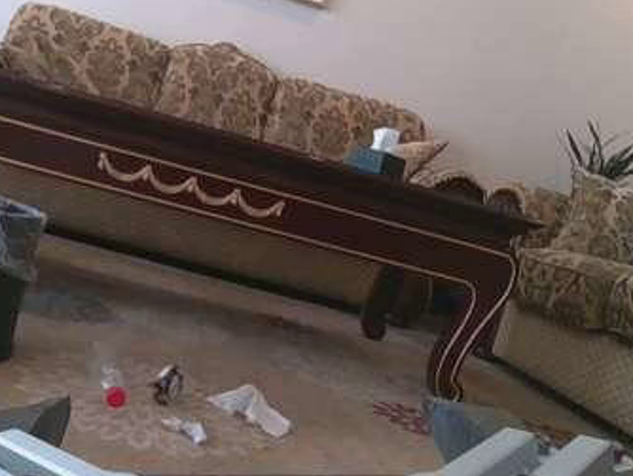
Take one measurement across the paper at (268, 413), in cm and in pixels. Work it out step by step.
True size ≈ 13.0 cm
Opposite edges: (228, 392), (291, 426)
Apparent size = √((291 − 228)² + (426 − 392)²) = 72 px
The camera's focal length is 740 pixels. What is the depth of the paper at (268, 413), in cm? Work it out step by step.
Distance from the camera = focal length × true size / apparent size = 740 × 13.0 / 72 = 133.6 cm
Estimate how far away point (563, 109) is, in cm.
383.1
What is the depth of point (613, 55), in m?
3.824
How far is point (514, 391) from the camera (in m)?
2.245
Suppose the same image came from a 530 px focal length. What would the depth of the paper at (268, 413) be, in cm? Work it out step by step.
Distance from the camera = focal length × true size / apparent size = 530 × 13.0 / 72 = 95.7 cm
